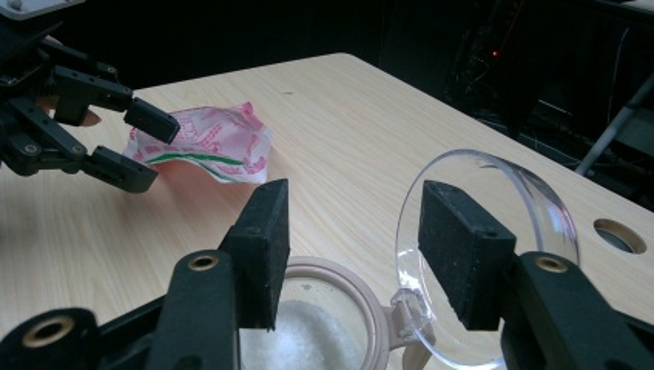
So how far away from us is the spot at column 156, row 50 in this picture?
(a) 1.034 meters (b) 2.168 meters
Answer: a
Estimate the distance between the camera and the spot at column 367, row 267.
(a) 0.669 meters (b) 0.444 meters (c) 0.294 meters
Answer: c
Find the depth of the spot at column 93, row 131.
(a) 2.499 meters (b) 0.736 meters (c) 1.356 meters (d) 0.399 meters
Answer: d
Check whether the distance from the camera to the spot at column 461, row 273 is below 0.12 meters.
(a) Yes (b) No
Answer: a
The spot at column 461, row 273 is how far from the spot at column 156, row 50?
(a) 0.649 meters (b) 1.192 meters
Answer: b
